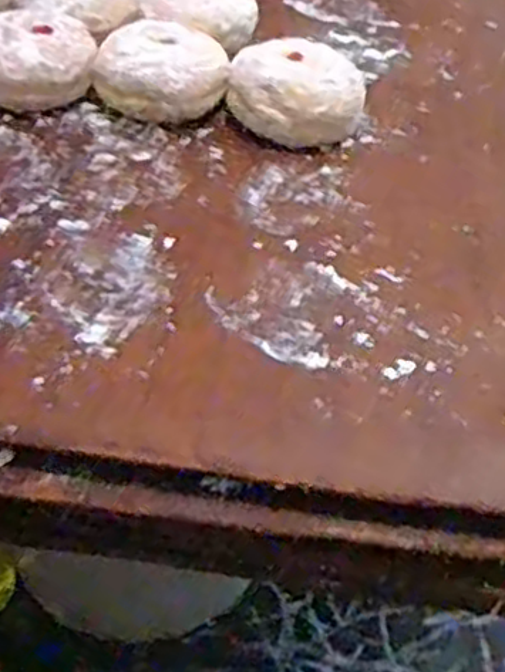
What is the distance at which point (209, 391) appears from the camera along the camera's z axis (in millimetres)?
405

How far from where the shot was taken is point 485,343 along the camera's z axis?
0.44 metres

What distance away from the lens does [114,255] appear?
461 mm

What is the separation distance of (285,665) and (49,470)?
1.719 ft

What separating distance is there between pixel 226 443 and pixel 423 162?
24.4 centimetres

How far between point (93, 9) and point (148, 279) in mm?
239

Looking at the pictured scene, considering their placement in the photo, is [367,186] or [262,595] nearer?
[367,186]

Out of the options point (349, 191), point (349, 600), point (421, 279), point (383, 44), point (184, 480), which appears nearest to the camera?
point (184, 480)

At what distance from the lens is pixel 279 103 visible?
0.51 metres

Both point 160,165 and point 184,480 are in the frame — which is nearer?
point 184,480

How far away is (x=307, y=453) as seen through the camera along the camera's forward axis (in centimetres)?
38.9

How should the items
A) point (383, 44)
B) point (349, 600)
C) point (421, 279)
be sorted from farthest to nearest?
point (349, 600) > point (383, 44) > point (421, 279)

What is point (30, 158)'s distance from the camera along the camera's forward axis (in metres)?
0.51

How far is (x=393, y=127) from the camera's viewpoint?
0.56m

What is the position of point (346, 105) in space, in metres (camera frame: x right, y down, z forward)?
(0.057, -0.140, 0.526)

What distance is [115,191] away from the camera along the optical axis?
19.59 inches

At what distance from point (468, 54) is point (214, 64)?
209mm

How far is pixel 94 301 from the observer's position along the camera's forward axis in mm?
437

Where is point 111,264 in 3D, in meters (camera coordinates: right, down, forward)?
(-0.073, -0.037, 0.456)

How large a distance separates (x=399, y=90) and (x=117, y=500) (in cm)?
35.3

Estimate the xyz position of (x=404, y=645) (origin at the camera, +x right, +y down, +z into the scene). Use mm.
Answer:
(142, 287, 857)

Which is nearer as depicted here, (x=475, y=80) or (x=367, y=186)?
(x=367, y=186)

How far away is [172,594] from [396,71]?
52.5 centimetres
